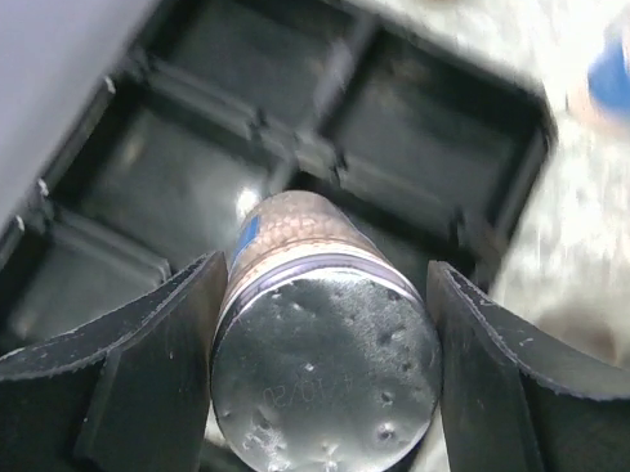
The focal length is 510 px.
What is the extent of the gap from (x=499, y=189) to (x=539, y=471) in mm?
363

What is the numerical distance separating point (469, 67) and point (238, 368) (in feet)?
1.050

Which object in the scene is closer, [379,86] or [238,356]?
[238,356]

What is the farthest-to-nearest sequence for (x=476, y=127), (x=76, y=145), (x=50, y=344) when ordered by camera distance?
(x=476, y=127)
(x=76, y=145)
(x=50, y=344)

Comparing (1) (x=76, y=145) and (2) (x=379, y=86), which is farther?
(2) (x=379, y=86)

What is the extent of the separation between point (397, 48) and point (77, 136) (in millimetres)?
252

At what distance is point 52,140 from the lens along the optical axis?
18.24 inches

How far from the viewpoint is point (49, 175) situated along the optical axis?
0.384 m

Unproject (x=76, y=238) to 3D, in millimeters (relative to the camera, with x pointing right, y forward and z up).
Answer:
(-155, 340, -1)

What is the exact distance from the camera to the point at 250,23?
17.17 inches

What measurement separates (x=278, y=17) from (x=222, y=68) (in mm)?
66

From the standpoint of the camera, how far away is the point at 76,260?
41.7 cm

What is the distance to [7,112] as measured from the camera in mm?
399

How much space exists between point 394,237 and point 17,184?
0.329 meters

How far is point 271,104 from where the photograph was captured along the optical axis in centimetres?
42.6

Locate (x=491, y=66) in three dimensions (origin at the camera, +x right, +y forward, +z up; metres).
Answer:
(0.129, 0.354, 0.124)

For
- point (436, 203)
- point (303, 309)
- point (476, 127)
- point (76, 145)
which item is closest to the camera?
point (303, 309)

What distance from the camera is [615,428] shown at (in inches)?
1.89

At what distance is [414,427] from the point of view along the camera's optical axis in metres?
0.121

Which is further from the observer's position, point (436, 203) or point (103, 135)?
point (103, 135)

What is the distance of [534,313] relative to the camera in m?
0.403

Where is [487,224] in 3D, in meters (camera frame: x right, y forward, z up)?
(0.129, 0.368, 0.009)
